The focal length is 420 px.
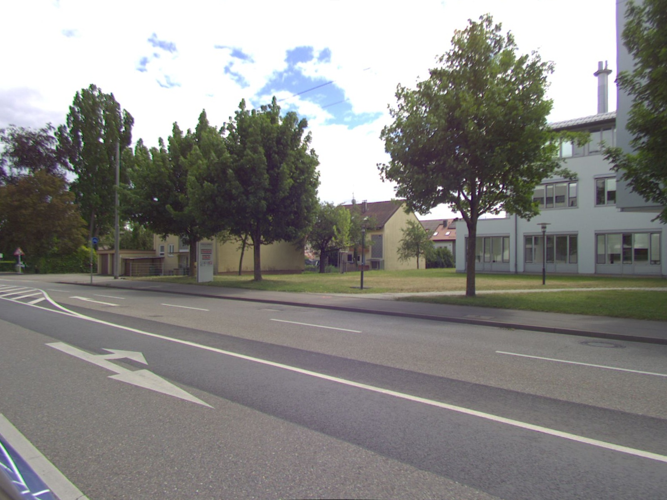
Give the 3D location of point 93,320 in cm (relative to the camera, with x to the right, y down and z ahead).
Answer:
(-591, 168, 1031)

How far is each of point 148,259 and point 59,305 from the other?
104 ft

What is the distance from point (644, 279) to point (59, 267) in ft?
171

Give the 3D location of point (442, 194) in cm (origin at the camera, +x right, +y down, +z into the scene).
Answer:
(383, -188, 1457)

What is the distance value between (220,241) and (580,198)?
29306 millimetres

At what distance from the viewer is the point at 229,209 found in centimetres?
2164

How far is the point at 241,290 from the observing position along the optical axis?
20526mm

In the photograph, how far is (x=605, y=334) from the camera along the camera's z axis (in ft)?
29.1

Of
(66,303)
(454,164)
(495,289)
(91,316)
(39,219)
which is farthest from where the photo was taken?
(39,219)

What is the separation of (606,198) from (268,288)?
95.5 feet

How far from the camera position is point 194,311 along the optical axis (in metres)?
12.5

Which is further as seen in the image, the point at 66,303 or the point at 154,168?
the point at 154,168

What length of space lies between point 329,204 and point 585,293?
29327 millimetres

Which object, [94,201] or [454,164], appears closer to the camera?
[454,164]

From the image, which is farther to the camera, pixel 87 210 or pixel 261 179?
pixel 87 210

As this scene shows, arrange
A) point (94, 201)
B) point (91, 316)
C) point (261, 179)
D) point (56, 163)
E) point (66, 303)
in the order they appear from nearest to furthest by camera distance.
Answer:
point (91, 316), point (66, 303), point (261, 179), point (56, 163), point (94, 201)

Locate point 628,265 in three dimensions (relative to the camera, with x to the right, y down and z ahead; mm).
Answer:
(19951, 1010, 27959)

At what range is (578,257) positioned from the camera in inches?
1379

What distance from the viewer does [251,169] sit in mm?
21563

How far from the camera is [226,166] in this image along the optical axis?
839 inches

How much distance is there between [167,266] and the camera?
140 feet

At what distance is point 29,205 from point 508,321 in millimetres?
49837

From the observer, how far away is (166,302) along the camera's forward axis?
15.7 m
